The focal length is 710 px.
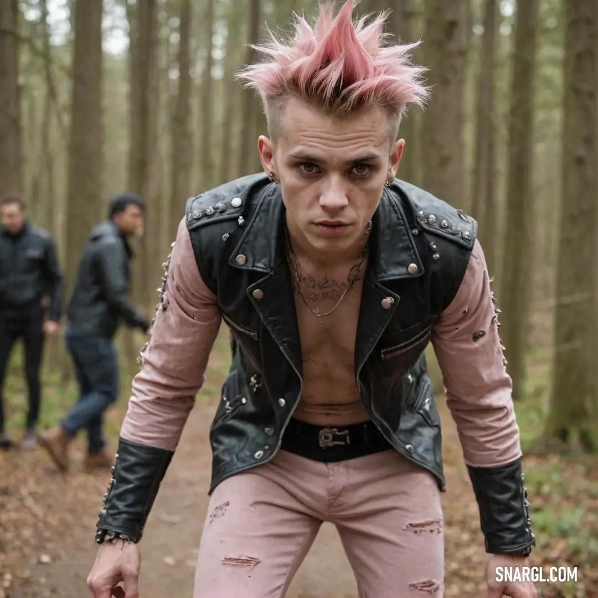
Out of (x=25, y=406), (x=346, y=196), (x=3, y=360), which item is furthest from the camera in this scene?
(x=25, y=406)

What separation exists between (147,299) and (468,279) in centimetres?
1487

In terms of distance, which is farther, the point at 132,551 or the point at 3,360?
the point at 3,360

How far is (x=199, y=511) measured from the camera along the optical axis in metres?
6.04

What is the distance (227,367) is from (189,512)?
7.98 meters

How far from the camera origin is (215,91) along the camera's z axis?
26.1 metres

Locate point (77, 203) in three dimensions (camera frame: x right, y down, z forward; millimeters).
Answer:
(-3136, -1354, 10031)

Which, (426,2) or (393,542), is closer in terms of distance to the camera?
(393,542)

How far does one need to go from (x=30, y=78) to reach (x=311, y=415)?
19200 mm

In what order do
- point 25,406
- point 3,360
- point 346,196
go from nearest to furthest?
point 346,196 → point 3,360 → point 25,406

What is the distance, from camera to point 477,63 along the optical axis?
1596 cm

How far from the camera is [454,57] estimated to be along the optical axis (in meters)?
8.37

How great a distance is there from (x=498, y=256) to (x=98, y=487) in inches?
610

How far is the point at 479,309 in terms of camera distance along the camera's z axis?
2320 mm

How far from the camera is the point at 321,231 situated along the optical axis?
6.92ft

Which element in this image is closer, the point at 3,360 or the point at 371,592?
the point at 371,592

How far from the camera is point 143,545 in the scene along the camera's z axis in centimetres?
523

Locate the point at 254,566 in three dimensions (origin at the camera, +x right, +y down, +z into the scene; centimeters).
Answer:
(-14, 84, 223)

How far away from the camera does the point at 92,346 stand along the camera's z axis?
21.1ft

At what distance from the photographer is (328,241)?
2.13m

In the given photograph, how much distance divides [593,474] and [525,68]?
5590 mm

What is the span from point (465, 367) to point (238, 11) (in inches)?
747

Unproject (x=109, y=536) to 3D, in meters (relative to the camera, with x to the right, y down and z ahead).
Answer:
(-0.61, 0.76, 2.27)
